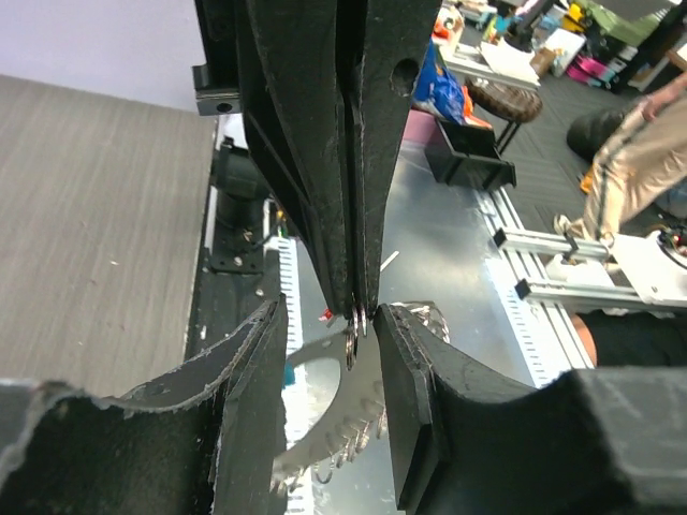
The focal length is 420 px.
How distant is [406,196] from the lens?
2.553 ft

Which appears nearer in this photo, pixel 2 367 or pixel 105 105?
pixel 2 367

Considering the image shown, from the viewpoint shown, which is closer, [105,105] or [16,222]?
[16,222]

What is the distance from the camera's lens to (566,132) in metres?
3.248

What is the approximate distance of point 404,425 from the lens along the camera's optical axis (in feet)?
0.306

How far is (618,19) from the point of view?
368.9 cm

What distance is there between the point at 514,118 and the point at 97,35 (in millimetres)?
1384

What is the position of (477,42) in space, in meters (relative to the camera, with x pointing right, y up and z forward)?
(0.442, 0.723, 1.389)

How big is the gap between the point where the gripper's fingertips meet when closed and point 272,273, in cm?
44.1

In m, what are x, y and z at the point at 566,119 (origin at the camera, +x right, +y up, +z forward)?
(1.812, 1.144, 3.410)

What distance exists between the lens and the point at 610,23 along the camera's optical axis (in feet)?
12.229

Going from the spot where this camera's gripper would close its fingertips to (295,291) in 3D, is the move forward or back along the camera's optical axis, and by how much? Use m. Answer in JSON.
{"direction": "forward", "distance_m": 0.424}

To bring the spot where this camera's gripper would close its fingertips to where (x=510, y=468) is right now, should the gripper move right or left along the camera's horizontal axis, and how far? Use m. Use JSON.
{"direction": "right", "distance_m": 0.022}

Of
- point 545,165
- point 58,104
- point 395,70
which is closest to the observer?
point 395,70

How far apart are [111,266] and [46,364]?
0.441ft

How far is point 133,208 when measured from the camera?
1.907ft

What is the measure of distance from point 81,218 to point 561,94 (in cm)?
419.1

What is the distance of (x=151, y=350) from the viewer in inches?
18.37

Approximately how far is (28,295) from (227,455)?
518 millimetres

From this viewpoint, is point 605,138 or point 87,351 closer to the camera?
point 87,351

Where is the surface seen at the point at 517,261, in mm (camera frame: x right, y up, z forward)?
(312, -3, 756)

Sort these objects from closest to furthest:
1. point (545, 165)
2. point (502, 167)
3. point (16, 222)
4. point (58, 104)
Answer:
point (16, 222) → point (58, 104) → point (502, 167) → point (545, 165)

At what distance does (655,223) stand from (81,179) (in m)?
3.224

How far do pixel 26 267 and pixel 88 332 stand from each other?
11.5 centimetres

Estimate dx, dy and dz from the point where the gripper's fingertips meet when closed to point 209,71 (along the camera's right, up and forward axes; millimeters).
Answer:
(-46, 87, 4)

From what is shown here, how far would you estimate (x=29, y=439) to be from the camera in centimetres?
3.1

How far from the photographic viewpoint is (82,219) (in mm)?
545
